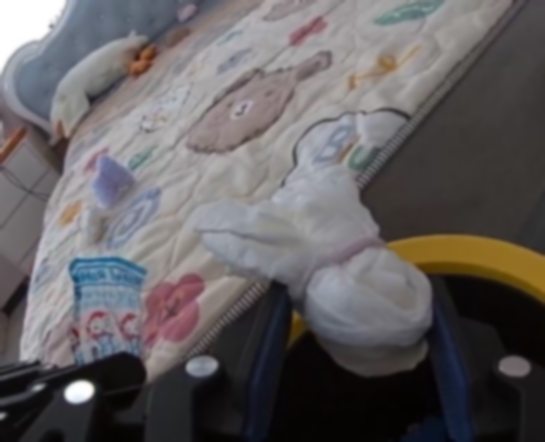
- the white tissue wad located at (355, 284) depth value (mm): 103
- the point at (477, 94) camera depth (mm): 356
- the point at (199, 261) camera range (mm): 381
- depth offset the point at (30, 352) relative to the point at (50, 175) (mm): -1520
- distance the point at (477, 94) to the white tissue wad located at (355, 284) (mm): 338
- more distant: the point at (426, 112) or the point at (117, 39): point at (117, 39)
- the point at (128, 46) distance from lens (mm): 1892
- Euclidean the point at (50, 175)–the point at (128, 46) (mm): 779
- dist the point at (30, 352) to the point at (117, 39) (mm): 2081
